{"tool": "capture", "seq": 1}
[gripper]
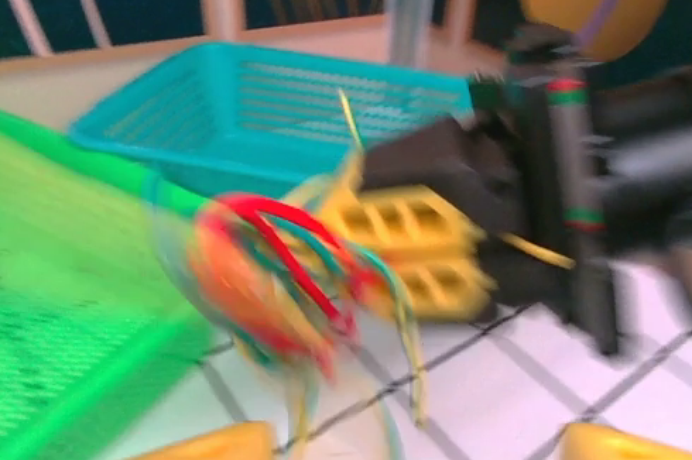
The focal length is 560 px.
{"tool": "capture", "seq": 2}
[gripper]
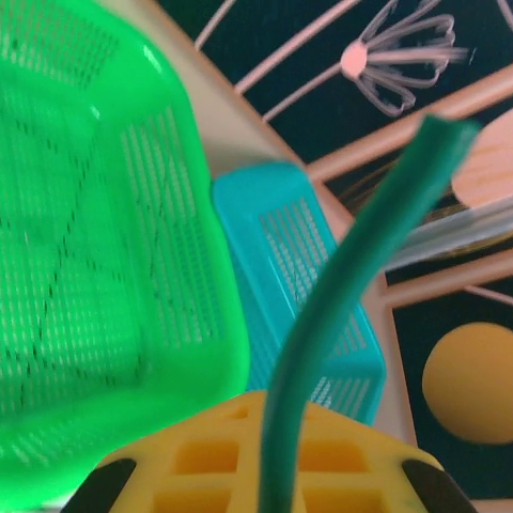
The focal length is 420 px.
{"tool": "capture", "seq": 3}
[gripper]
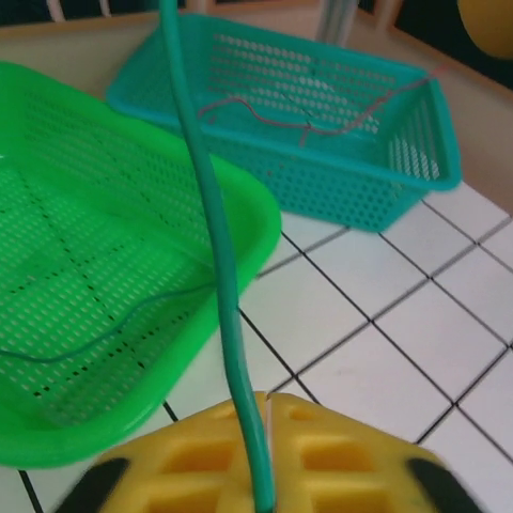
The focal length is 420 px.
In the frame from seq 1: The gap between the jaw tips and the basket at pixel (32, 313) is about 17.0 in.
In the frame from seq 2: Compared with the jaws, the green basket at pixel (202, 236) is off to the left.
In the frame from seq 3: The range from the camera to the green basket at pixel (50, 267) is 15.0 in.
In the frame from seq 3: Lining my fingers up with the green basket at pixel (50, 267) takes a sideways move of 7.7 in left.
